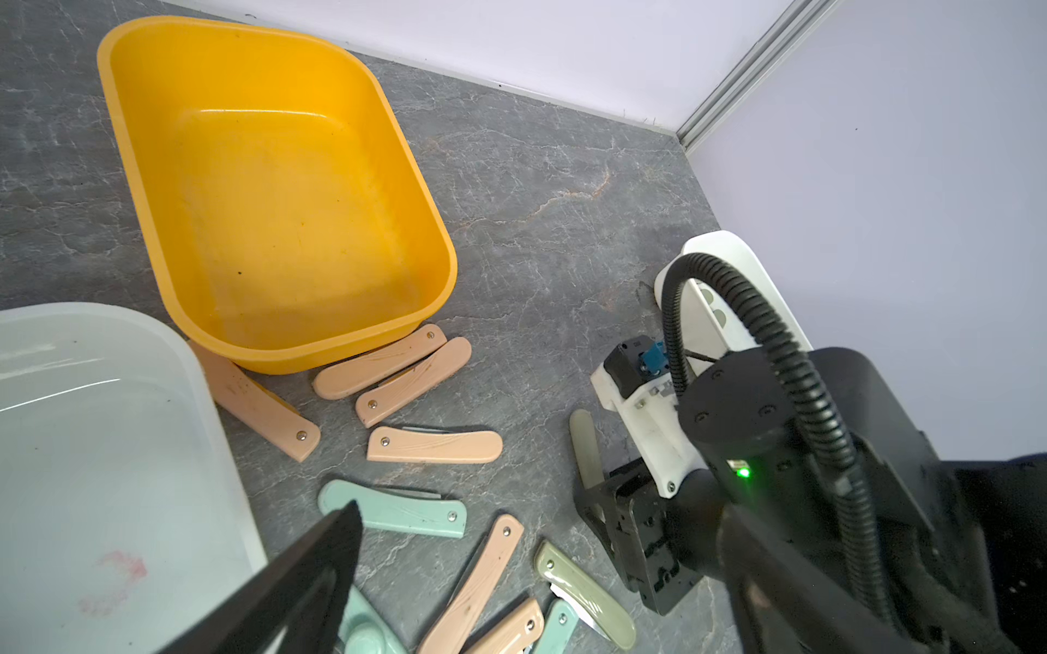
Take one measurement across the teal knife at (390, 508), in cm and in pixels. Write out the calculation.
Real span ≈ 9.7 cm
Opposite edges: (318, 498), (465, 520)
Apparent span = √((465 - 318)² + (520 - 498)²) = 149 px
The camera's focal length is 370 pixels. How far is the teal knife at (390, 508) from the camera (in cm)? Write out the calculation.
Distance from the camera = focal length · real span / apparent span = 370 · 9.7 / 149 = 24.1 cm
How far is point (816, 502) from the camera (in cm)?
13.3
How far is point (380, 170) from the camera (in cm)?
33.0
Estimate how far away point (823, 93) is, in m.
0.553
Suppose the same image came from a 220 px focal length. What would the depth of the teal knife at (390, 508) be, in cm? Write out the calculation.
Distance from the camera = focal length · real span / apparent span = 220 · 9.7 / 149 = 14.3 cm
